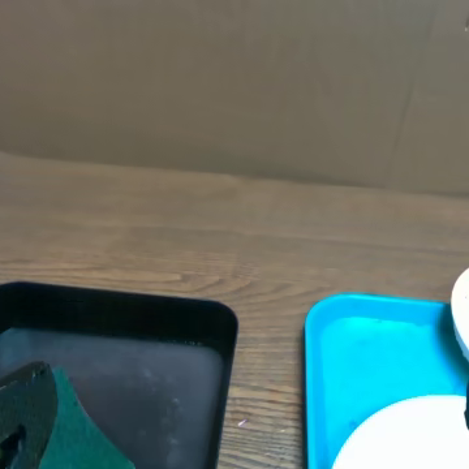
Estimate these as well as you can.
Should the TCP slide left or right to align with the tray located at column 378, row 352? Right.
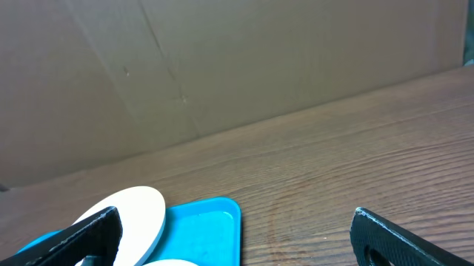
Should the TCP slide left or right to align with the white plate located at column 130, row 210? Left.
